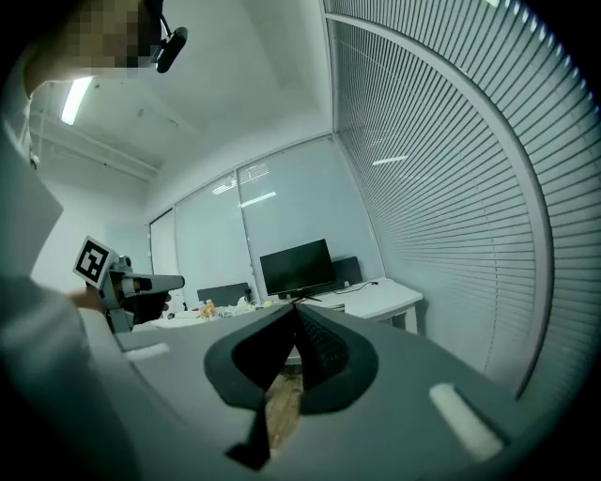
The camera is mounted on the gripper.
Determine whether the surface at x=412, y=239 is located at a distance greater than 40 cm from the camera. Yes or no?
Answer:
Yes.
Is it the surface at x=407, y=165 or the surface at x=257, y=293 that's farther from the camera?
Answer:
The surface at x=257, y=293.
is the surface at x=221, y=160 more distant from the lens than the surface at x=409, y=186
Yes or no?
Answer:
Yes.
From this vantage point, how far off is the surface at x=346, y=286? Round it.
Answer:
Approx. 113 cm.
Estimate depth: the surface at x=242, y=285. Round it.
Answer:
Approx. 132 cm.
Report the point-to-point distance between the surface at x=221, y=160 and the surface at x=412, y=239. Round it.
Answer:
Approx. 208 cm.
